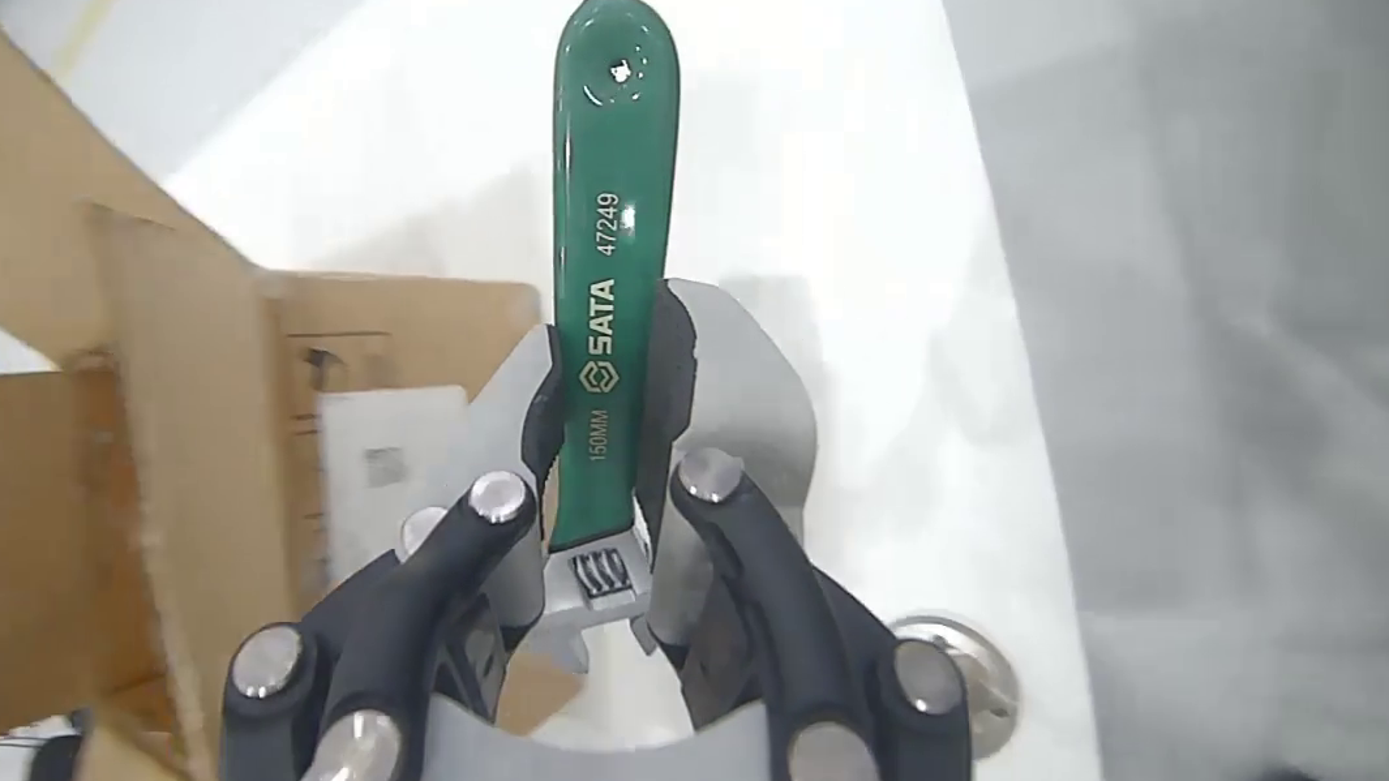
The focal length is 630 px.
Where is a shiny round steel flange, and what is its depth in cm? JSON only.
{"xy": [991, 683], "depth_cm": 22.6}
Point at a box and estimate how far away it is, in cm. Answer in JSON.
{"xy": [88, 531], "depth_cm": 42.3}
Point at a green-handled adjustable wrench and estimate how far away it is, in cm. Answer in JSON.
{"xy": [614, 67], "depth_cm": 10.5}
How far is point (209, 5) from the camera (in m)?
1.93
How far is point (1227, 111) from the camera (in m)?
0.61
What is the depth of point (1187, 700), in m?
0.65
